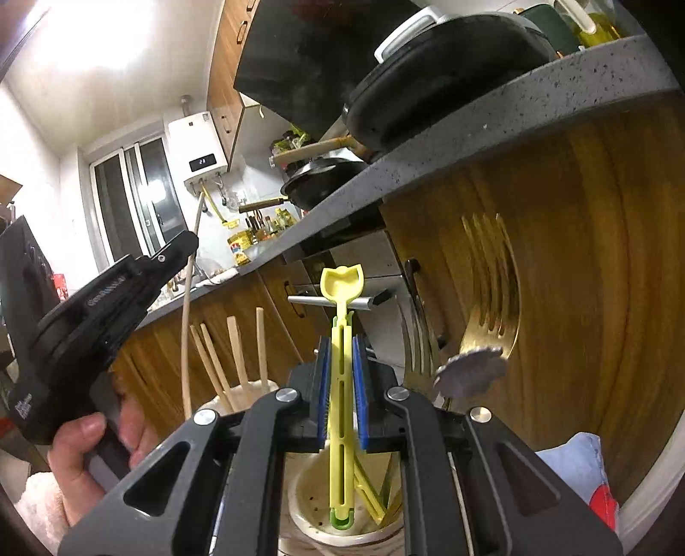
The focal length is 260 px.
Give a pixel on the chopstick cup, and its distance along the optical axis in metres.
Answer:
(223,400), 0.165 metres

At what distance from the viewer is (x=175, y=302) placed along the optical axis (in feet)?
3.612

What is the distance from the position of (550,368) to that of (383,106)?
350 millimetres

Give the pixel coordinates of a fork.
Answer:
[422, 342]

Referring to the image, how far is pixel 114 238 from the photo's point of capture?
1450mm

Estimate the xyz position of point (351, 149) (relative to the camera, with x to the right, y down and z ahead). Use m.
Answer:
(0.030, -0.345, 0.637)

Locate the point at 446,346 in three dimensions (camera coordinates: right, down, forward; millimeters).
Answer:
(167, 103, 383)

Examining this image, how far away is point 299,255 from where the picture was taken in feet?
2.904

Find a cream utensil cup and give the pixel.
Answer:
(308, 509)

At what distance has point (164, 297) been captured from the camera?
4.815 feet

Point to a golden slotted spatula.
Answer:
(492, 300)

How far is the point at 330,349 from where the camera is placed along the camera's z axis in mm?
112

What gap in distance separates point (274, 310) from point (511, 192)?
1276 millimetres

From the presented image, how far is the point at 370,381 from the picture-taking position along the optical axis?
0.292ft

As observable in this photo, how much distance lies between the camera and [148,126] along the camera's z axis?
148.1cm

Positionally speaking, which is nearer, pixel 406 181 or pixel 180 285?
pixel 406 181

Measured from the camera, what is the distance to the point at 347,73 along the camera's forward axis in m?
0.784

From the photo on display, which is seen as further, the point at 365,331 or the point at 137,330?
the point at 137,330

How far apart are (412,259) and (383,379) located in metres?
0.293

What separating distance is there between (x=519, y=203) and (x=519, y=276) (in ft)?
0.258

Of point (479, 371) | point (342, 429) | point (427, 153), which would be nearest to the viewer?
point (479, 371)
